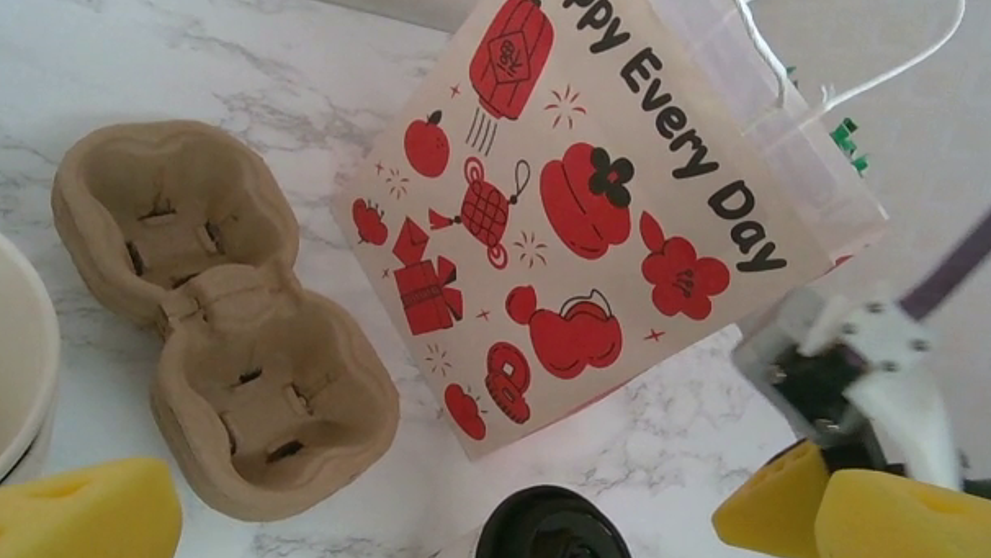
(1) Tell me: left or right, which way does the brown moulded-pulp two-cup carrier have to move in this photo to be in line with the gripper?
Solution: Right
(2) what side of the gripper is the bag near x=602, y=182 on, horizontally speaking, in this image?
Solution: Right
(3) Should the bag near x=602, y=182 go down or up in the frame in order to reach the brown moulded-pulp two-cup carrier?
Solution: Down
